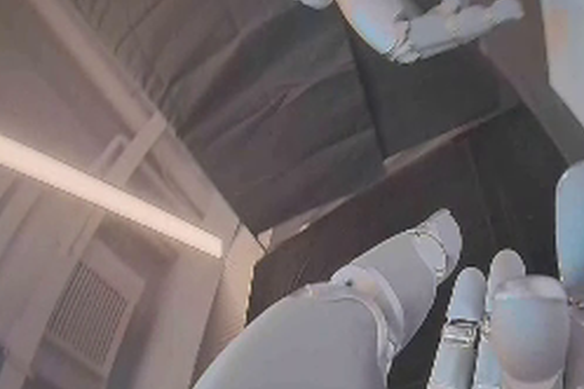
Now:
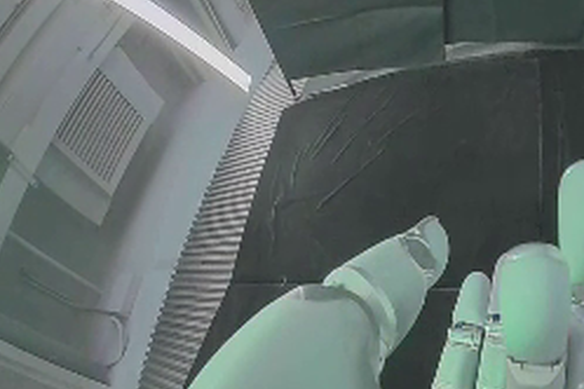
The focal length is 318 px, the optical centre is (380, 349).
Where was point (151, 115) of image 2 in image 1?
[135, 297]
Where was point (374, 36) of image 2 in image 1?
[321, 174]
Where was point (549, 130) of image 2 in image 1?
[492, 196]
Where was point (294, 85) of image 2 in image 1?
[261, 239]
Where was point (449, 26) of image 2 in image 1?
[383, 143]
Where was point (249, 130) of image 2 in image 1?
[228, 291]
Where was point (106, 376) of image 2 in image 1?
out of view
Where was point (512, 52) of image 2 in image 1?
[441, 145]
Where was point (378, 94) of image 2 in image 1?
[336, 225]
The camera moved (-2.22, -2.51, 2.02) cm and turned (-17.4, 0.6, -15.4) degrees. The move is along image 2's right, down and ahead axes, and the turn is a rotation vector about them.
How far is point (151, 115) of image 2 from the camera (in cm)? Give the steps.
In image 1: (135, 297)
Lens distortion: too large to triangulate
Depth ≈ 137.9 cm
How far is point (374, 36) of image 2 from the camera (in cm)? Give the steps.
In image 1: (321, 174)
Lens distortion: too large to triangulate
Depth ≈ 93.8 cm
